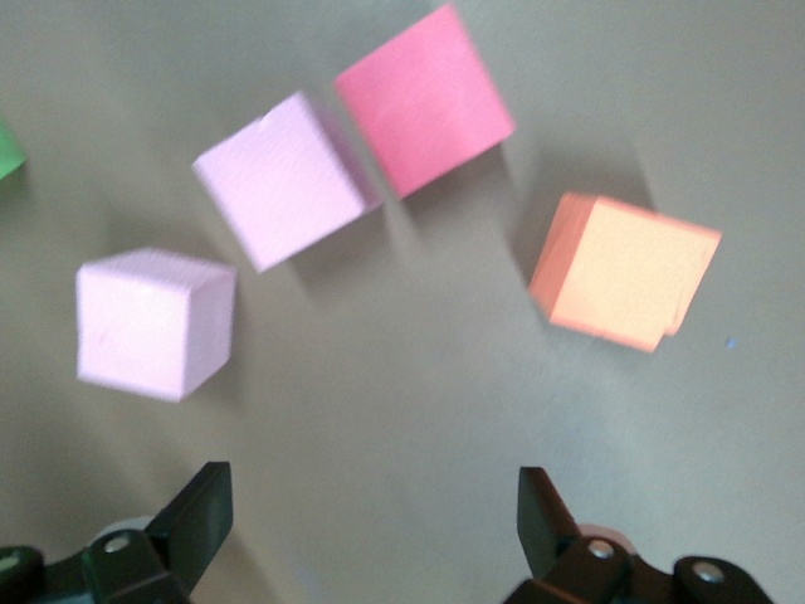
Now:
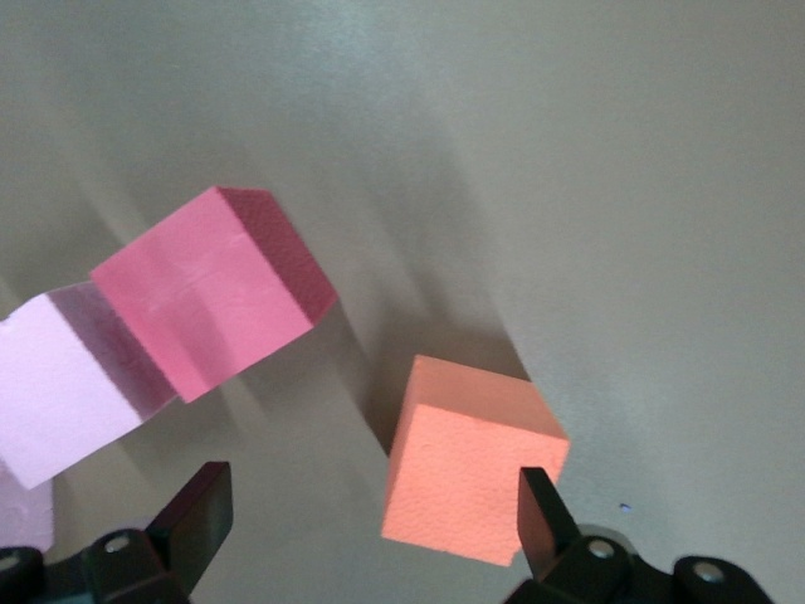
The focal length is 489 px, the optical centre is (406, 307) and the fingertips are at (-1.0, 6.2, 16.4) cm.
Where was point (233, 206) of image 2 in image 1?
[460, 23]
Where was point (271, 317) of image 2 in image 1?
[480, 122]
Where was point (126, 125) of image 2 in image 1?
out of view
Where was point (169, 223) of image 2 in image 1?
[405, 36]
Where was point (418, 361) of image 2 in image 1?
[566, 197]
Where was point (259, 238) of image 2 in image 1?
[478, 53]
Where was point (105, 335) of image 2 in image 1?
[337, 137]
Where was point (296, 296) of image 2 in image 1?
[501, 105]
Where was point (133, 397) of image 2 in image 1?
[356, 190]
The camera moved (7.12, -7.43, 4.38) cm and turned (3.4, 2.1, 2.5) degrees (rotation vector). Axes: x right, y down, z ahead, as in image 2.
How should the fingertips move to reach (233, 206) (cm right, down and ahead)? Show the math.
In image 1: (460, 23)
Lens distortion: small
With the camera's turn undone = (460, 23) rotated by (-3.4, -2.1, -2.5) degrees = (429, 60)
Disparity in x = 429 - 233 = 196 px
Pixels from centre = 429 - 406 = 23 px
Depth = (focal length * move right - pixels from centre * move ahead) / disparity = (489 * 7.12 - 23 * 4.38) / 196 = (3481.68 - 100.74) / 196 = 3380.94 / 196 = 17.2 cm
Right of the camera = (x - centre x) * depth / focal length = (233 - 406) * 17.2 / 489 = -6.1 cm
Down from the camera = (y - centre y) * depth / focal length = (206 - 307) * 17.2 / 489 = -3.6 cm
Offset = (right, down, depth) - fingertips = (-6.1, -3.6, 17.2) - (-1.0, 6.2, 16.4) = (-5.1, -9.8, 0.8) cm
Between the fingers? no
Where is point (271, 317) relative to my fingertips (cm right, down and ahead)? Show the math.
In image 1: (480, 122)
Lens distortion: small
With the camera's turn undone = (480, 122) rotated by (-3.4, -2.1, -2.5) degrees = (453, 153)
Disparity in x = 453 - 271 = 182 px
Pixels from centre = 453 - 406 = 47 px
Depth = (focal length * move right - pixels from centre * move ahead) / disparity = (489 * 7.12 - 47 * 4.38) / 182 = (3481.68 - 205.86) / 182 = 3275.82 / 182 = 18.0 cm
Right of the camera = (x - centre x) * depth / focal length = (271 - 406) * 18.0 / 489 = -5.0 cm
Down from the camera = (y - centre y) * depth / focal length = (317 - 307) * 18.0 / 489 = 0.4 cm
Offset = (right, down, depth) - fingertips = (-5.0, 0.4, 18.0) - (-1.0, 6.2, 16.4) = (-4.0, -5.8, 1.6) cm
Between the fingers? no
